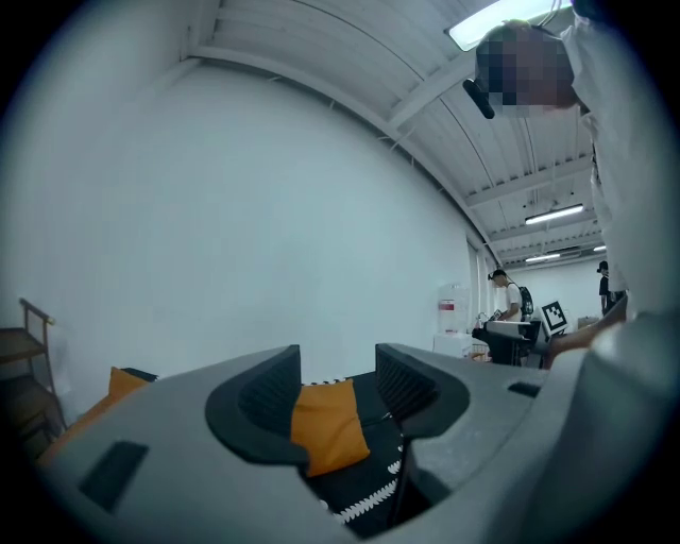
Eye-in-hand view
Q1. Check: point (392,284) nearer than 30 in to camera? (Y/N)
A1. N

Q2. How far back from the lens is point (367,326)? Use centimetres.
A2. About 94.1 cm

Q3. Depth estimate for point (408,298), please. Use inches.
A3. About 47.3 in

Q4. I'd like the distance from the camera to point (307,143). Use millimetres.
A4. About 947 mm

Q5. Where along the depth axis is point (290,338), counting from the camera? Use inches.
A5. About 27.5 in

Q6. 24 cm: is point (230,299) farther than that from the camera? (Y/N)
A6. Y

